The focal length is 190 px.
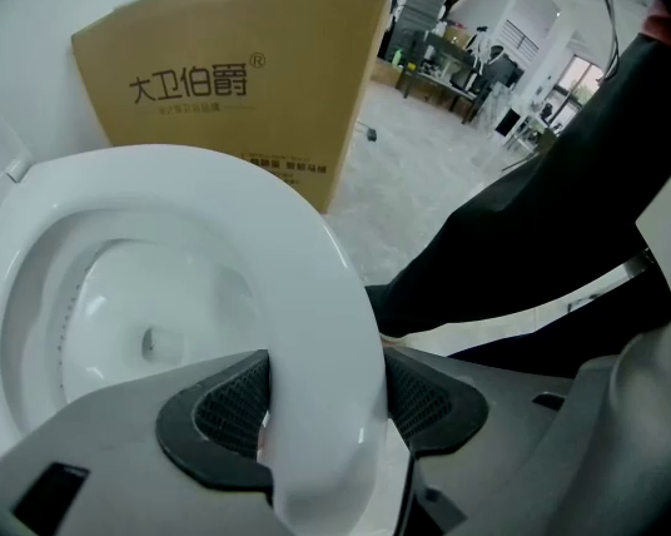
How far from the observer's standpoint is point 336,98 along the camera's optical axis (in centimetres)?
31.6

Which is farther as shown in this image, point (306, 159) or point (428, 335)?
point (428, 335)

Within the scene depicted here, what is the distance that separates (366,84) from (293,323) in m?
0.483

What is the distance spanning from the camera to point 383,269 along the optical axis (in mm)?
615

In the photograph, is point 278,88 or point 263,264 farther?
point 278,88

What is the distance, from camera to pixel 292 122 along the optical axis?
1.184 ft

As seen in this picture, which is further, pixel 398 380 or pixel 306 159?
pixel 306 159

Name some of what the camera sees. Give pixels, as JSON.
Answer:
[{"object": "white toilet seat", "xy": [279, 209]}, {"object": "bowl", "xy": [129, 309]}, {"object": "brown cardboard box", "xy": [234, 77]}]

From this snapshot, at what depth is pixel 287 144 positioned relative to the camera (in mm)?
414

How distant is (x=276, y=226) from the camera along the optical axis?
91mm

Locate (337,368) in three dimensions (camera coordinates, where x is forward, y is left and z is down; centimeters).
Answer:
(7.6, -0.1, 4.3)

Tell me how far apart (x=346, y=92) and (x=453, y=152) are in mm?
1417

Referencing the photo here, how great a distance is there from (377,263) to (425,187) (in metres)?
0.575

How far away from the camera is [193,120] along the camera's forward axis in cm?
31.6

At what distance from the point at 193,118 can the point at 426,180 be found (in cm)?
103.4

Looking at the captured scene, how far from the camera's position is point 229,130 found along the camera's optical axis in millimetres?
360

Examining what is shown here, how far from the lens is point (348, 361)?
3.05 inches

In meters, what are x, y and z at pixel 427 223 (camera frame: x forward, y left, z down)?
(0.760, -0.397, -0.187)
